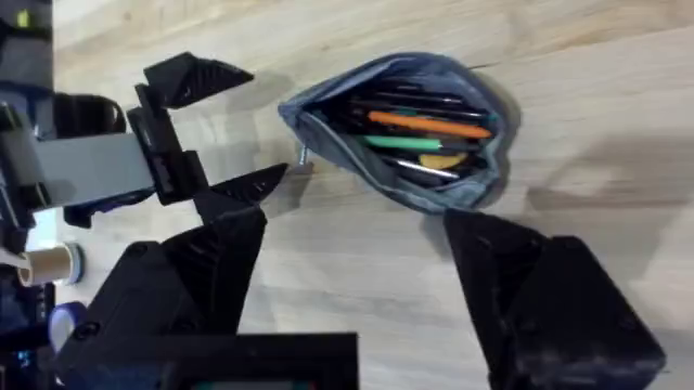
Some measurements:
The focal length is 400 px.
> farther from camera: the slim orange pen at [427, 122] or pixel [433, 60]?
the slim orange pen at [427, 122]
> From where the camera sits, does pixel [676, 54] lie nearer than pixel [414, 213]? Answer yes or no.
yes
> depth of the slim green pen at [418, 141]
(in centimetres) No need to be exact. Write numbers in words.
thirty-six centimetres
